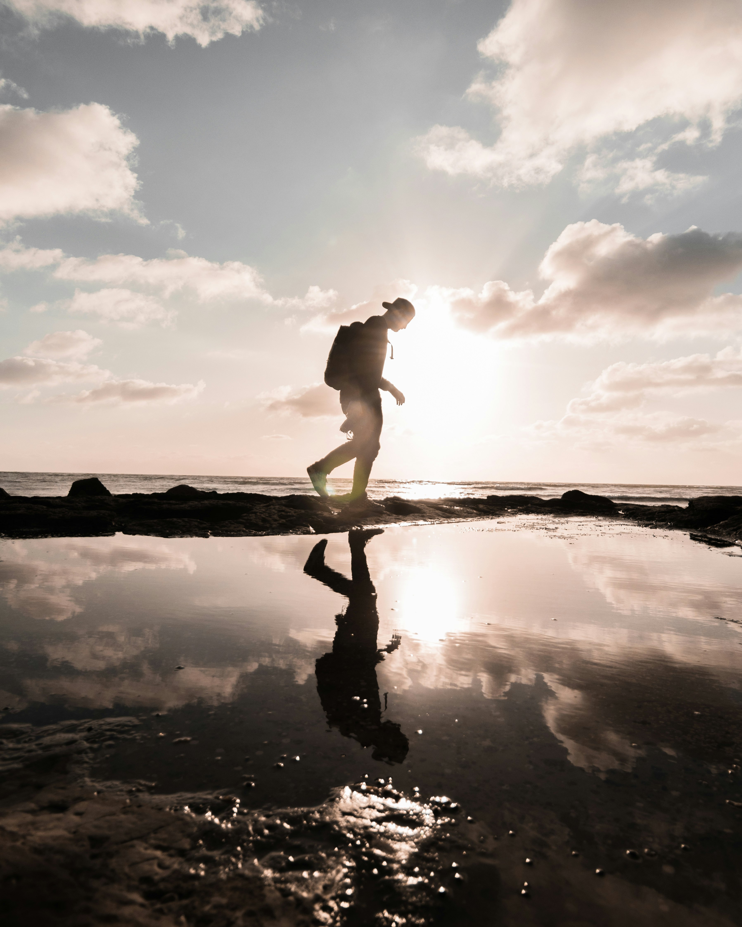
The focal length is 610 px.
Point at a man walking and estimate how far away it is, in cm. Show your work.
Location: (361, 395)
Opposite edges: (340, 497), (383, 302)
Span in the image = sqrt((383 - 340)**2 + (497 - 302)**2) = 200 px
Actual span ~ 152.1 cm
Distance from the camera = focal length * actual span / span in the image = 610 * 152.1 / 200 = 463.9 cm
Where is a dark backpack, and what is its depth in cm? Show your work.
Location: (342, 355)
Opposite edges: (332, 387), (352, 322)
Span in the image = sqrt((352 - 332)**2 + (387 - 322)**2) = 68 px
Actual span ~ 52.2 cm
Distance from the camera = focal length * actual span / span in the image = 610 * 52.2 / 68 = 468.3 cm
